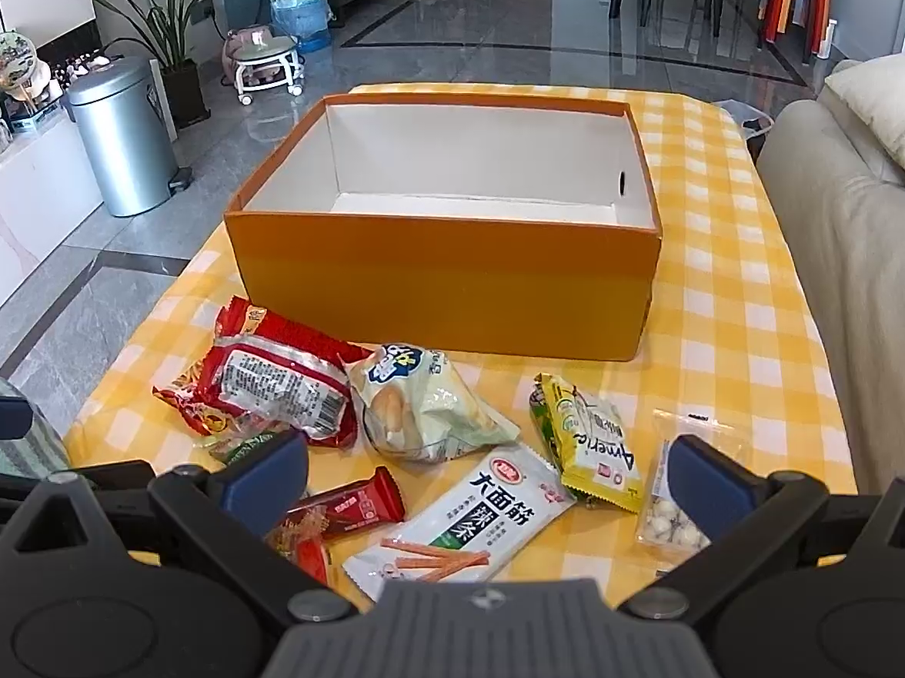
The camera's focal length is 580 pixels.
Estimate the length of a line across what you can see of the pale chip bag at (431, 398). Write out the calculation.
Real size ≈ 7.5 cm
Edge pixels: (420, 346), (445, 461)
Apparent size = √((445 − 420)² + (461 − 346)²) = 118 px
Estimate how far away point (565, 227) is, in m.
0.350
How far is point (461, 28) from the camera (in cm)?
260.9
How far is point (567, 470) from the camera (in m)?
0.299
